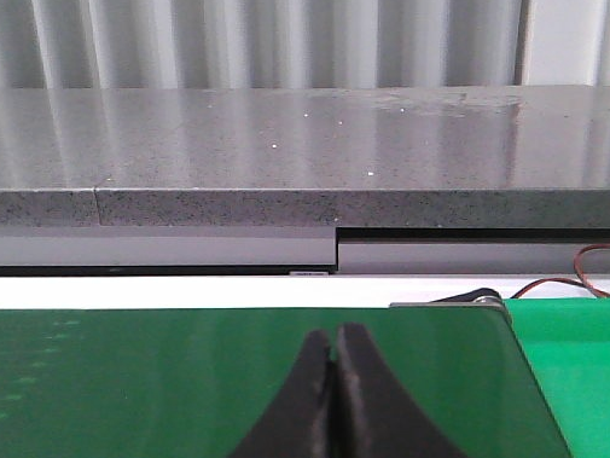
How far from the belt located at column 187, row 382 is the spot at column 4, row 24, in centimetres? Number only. 98.9
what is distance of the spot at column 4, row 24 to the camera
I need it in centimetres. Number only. 108.6
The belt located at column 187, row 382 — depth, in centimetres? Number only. 34.3
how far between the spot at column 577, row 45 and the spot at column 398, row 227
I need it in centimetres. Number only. 71.3
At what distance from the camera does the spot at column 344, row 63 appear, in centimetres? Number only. 107.7
